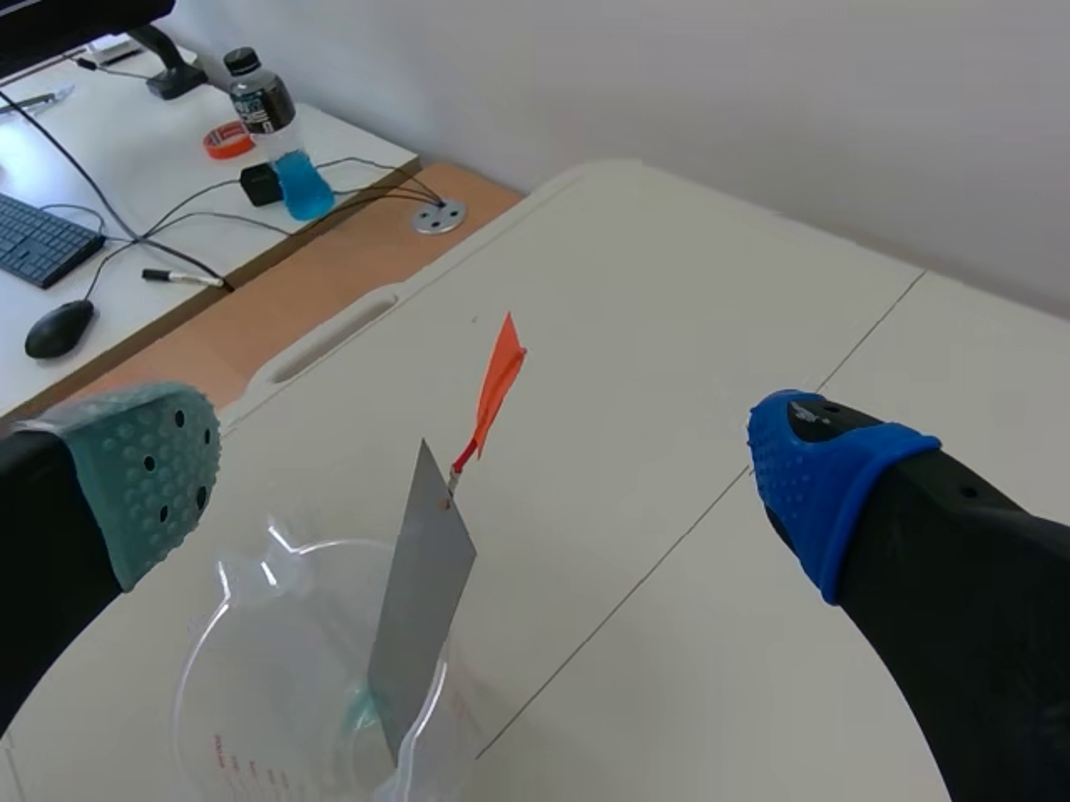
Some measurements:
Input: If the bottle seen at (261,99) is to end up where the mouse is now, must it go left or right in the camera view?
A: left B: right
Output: A
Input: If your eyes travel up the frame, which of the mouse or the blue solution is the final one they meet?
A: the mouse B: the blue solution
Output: B
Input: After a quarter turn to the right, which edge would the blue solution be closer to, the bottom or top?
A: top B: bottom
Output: A
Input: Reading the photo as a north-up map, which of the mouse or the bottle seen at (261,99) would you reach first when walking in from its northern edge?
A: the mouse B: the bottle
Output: B
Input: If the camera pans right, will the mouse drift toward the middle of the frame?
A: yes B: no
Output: B
